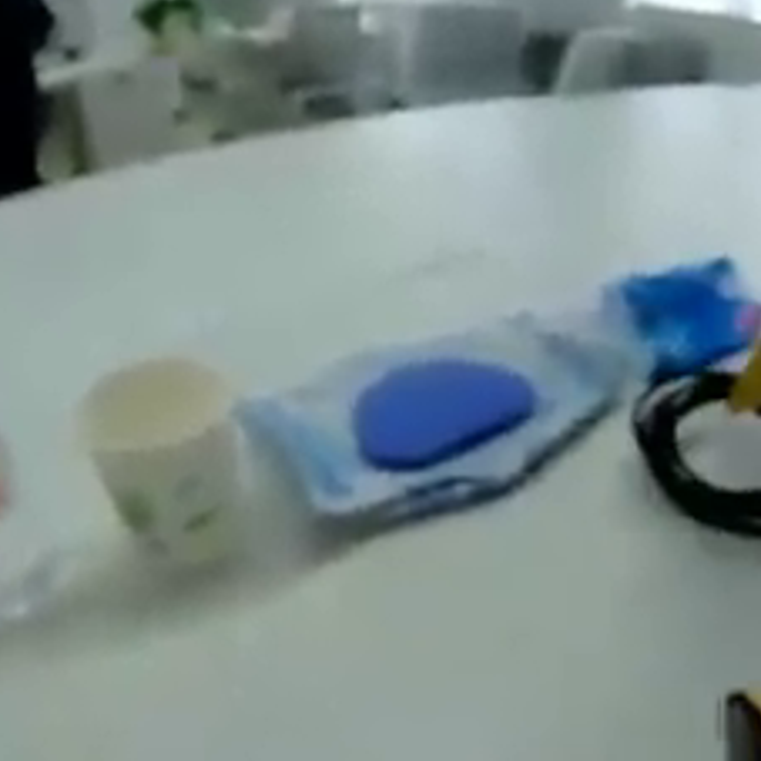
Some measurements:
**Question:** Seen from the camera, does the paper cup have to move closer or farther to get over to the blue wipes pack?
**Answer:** farther

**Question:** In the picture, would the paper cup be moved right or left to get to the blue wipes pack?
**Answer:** right

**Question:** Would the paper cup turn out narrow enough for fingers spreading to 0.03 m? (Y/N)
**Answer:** N

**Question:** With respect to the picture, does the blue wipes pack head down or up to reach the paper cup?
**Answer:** down

